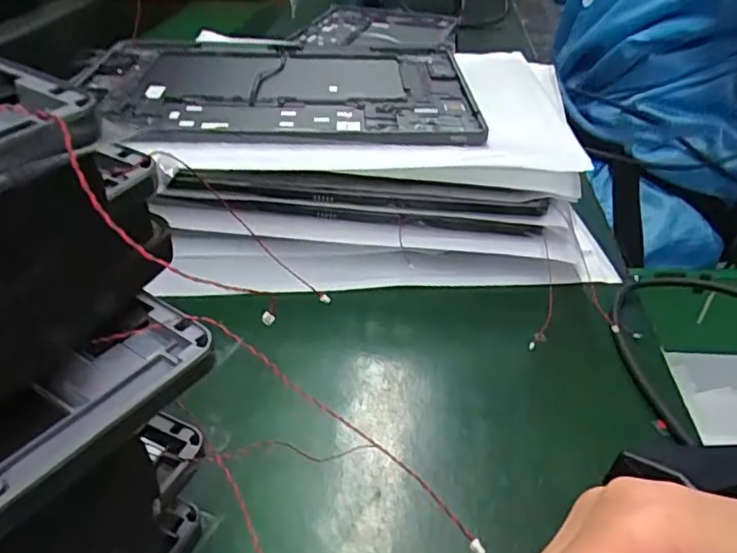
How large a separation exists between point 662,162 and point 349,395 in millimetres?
517

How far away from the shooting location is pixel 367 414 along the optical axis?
277 mm

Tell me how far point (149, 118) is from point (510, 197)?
21.4 centimetres

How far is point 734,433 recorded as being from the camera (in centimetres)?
71.2

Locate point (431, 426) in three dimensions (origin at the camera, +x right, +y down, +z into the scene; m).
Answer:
(0.028, 0.068, 0.271)

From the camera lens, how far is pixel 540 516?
0.765 ft

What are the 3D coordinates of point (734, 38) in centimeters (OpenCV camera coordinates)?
(33.8, -21.9, 55.3)

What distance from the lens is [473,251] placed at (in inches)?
13.82

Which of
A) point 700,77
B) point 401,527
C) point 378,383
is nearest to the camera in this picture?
point 401,527

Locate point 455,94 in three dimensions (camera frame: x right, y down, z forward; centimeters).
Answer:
(5.8, -12.1, 39.8)

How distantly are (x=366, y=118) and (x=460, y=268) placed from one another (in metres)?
0.11

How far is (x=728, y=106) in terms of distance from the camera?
0.58 metres

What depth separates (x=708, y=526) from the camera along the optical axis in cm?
12.9

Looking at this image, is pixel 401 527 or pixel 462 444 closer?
pixel 401 527

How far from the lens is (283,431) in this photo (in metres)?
0.27

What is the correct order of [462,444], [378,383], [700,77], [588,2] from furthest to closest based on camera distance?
[588,2] > [700,77] > [378,383] > [462,444]

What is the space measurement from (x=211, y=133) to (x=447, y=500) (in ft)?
0.76

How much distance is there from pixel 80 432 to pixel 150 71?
340mm

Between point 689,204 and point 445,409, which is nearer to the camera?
point 445,409

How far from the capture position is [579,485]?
0.24 meters

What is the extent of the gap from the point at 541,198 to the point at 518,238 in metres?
0.03

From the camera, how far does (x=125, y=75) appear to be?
15.81 inches

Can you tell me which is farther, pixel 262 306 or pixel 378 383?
pixel 262 306
